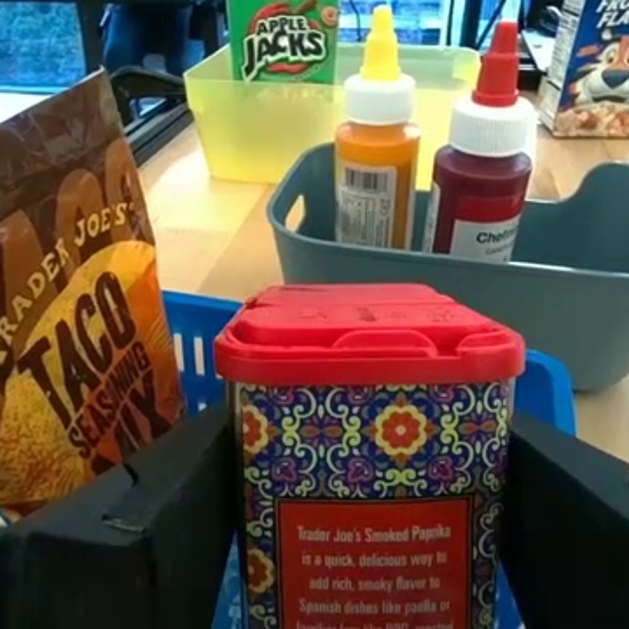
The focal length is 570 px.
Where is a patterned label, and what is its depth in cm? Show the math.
Pixel: (369, 444)
Opposite edges: (245, 508), (500, 504)
Apparent span = sqrt((500 - 245)^2 + (508 - 504)^2) = 255 px
Actual span: about 3.8 cm
Distance from the camera = focal length * actual span / apparent span = 570 * 3.8 / 255 = 8.5 cm
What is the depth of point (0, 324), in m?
0.09
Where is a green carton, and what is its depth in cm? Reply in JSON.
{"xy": [283, 41], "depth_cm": 38.7}
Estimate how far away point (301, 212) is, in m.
0.29
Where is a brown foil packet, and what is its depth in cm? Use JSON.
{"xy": [21, 332], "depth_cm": 10.0}
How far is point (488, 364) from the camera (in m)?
0.08
